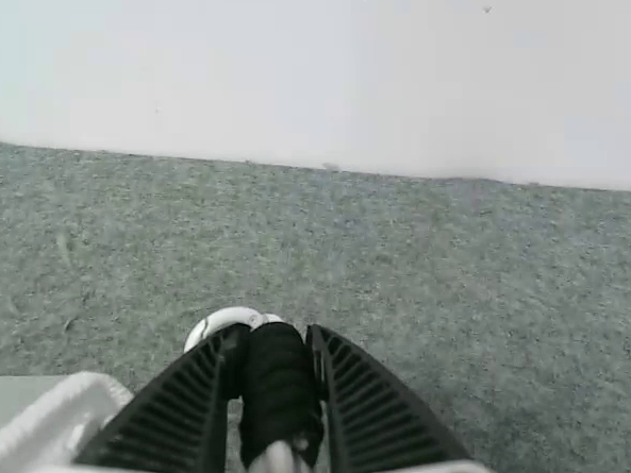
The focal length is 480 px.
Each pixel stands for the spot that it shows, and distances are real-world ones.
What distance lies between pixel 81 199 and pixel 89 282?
0.340 feet

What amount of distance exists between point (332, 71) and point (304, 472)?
33.9 centimetres

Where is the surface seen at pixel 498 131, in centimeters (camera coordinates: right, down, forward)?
(15.6, -9.0, 41.0)

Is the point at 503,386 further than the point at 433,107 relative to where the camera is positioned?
No

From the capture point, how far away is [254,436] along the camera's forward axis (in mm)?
100

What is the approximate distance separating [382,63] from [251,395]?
12.65 inches

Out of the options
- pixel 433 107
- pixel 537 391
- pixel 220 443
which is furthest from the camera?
pixel 433 107

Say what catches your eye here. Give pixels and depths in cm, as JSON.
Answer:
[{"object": "pale wall", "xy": [309, 66], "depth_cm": 38.1}]

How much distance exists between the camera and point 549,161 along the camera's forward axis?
424mm

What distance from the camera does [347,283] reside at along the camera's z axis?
0.360 meters

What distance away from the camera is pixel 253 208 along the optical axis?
1.400ft

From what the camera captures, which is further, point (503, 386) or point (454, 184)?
point (454, 184)

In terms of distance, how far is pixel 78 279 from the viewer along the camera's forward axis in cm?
37.8

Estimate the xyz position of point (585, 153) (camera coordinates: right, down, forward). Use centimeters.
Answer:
(23.5, -7.2, 41.7)

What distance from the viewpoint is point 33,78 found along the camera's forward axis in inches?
16.33

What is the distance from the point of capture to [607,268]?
368mm

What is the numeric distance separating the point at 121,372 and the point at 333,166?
9.81 inches

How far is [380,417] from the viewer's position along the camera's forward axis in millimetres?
92
